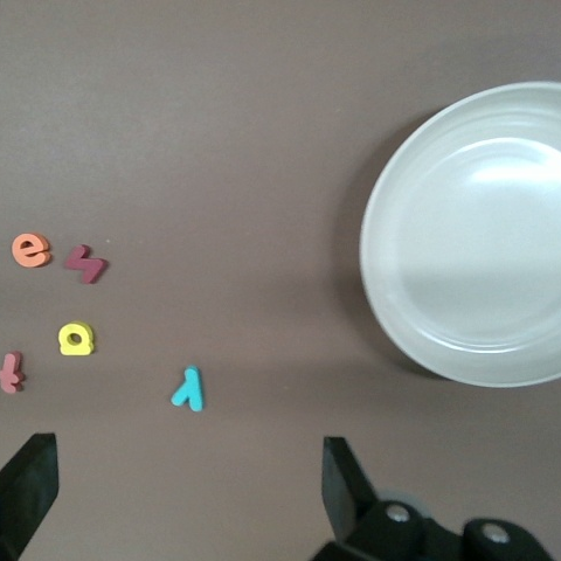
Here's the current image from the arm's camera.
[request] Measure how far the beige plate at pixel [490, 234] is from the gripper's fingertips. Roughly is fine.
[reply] approximately 0.26 metres
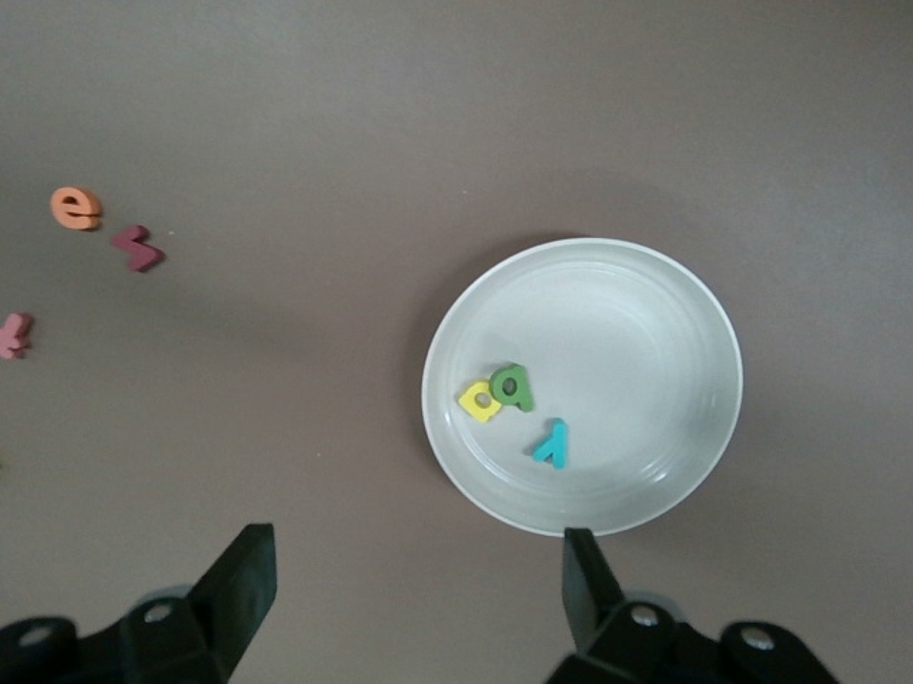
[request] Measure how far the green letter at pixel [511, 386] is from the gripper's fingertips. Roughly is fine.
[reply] approximately 0.20 metres
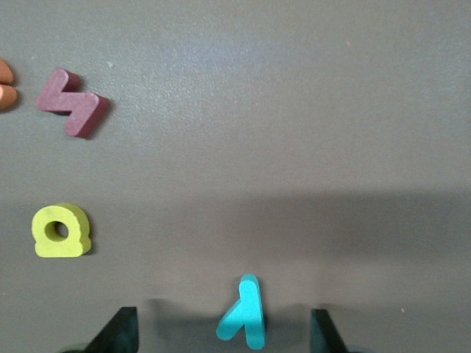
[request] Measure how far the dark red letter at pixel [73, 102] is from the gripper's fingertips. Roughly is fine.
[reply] approximately 0.12 metres
